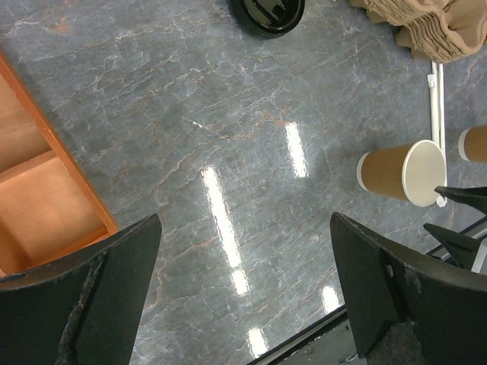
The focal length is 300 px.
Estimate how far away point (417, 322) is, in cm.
7.4
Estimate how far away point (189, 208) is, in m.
0.348
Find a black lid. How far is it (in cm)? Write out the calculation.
Position in the image: (266, 18)
Opposite edges: (236, 19), (300, 19)
Size in the image = 300 - 236 = 64 px
Real size ≈ 7.8 cm
Distance = focal length × real size / size in the image = 300 × 7.8 / 64 = 36.6 cm
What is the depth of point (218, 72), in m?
0.353
